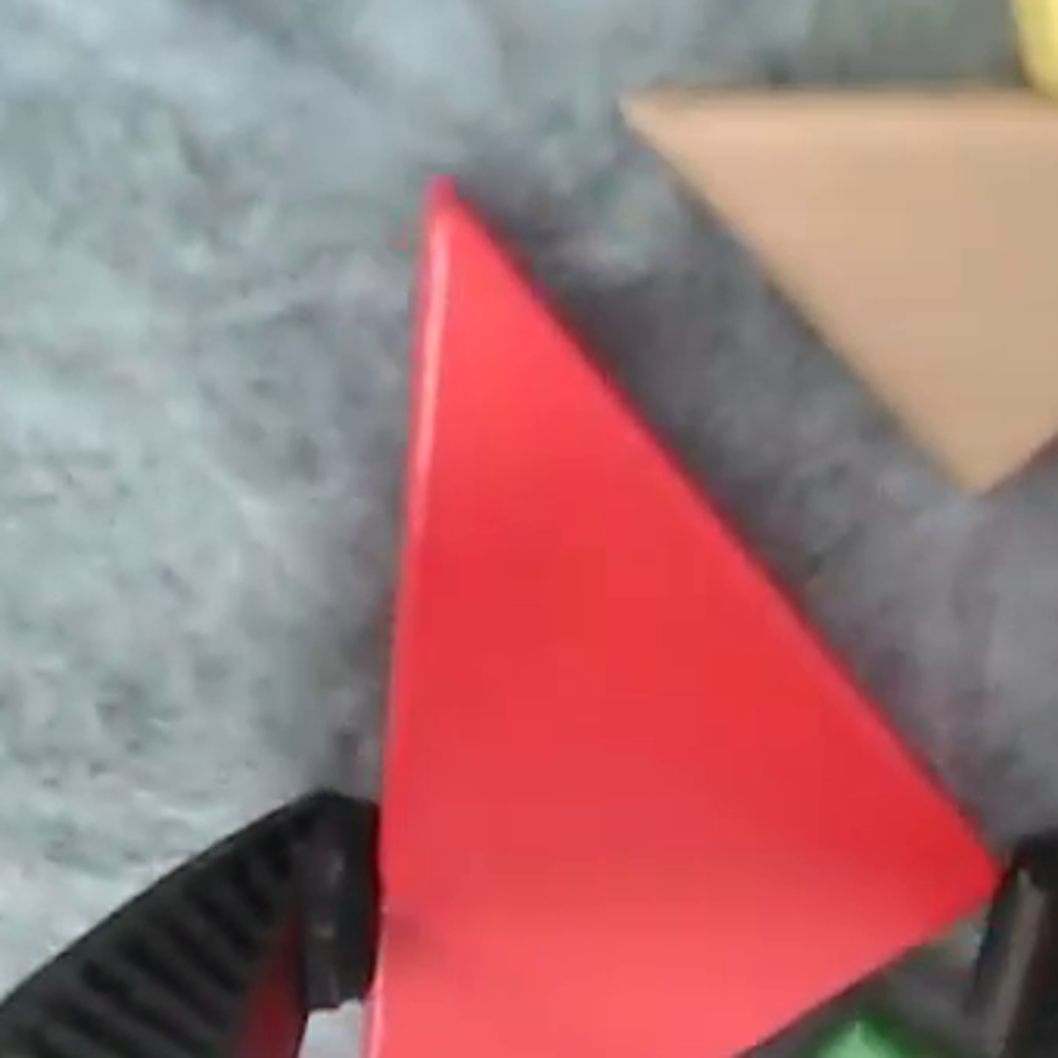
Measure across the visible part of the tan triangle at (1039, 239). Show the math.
Physical span ≈ 2.2 cm
Endpoints: (1039, 94), (1039, 449)
Apparent span = 449 - 94 = 355 px
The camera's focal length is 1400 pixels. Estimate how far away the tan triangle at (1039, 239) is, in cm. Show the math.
Distance from the camera = focal length · physical span / apparent span = 1400 · 2.2 / 355 = 8.7 cm
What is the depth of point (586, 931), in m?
0.114
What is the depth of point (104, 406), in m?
0.102
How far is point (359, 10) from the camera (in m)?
0.088
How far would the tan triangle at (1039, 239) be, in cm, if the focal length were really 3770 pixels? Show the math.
Distance from the camera = focal length · physical span / apparent span = 3770 · 2.2 / 355 = 23.4 cm
